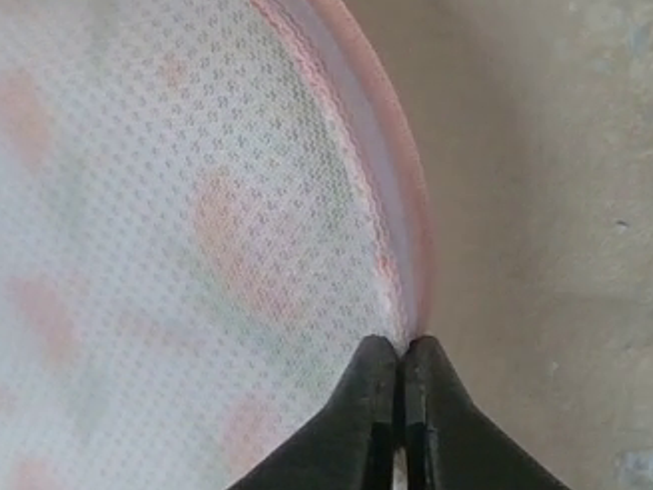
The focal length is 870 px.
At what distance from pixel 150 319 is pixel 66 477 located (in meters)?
0.05

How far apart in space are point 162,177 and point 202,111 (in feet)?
0.06

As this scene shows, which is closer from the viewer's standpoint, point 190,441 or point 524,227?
point 524,227

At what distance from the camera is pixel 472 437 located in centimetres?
9.6

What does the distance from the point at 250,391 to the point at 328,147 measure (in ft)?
0.19

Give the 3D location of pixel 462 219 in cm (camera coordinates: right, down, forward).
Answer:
(2.8, -0.5, 17.6)

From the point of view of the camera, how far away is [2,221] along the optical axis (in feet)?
0.67

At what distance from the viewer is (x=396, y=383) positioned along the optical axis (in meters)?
0.12

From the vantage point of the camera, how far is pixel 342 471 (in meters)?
0.09

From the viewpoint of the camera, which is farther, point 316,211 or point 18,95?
point 18,95

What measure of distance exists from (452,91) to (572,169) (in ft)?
0.09

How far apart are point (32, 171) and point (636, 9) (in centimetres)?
13.3

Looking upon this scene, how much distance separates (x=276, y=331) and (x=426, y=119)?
2.14 inches

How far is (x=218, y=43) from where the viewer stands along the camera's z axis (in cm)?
17.6

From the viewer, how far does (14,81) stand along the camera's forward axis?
0.20 meters

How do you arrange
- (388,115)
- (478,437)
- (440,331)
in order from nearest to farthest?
(478,437), (388,115), (440,331)

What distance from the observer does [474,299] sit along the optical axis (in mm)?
178

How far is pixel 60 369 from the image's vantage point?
8.18 inches

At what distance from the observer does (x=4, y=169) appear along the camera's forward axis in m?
0.20

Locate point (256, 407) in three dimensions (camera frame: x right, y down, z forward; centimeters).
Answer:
(-1.5, 3.6, 19.1)

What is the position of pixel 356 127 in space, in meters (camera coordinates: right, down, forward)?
(0.006, -0.021, 0.159)

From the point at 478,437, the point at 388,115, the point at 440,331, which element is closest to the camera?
the point at 478,437

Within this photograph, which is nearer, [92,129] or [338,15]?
[338,15]
